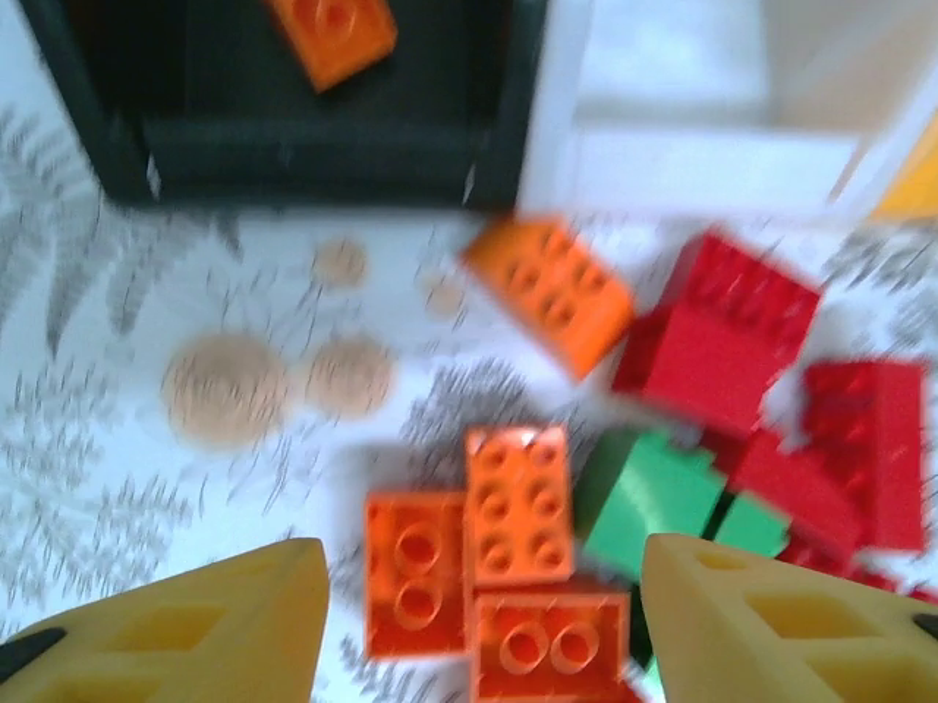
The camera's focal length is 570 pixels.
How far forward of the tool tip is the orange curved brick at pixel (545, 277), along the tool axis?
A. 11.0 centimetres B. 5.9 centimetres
A.

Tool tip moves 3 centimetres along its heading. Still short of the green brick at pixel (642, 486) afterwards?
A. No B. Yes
B.

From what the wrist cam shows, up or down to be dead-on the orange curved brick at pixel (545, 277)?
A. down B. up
B.

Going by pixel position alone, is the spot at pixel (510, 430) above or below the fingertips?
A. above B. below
A.

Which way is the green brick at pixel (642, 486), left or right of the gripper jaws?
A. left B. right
B.

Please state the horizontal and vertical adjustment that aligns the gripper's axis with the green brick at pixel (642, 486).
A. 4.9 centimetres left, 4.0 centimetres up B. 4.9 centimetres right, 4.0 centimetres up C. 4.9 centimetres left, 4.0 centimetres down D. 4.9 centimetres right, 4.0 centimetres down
D.

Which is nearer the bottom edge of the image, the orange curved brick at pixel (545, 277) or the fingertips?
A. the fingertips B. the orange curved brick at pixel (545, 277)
A.

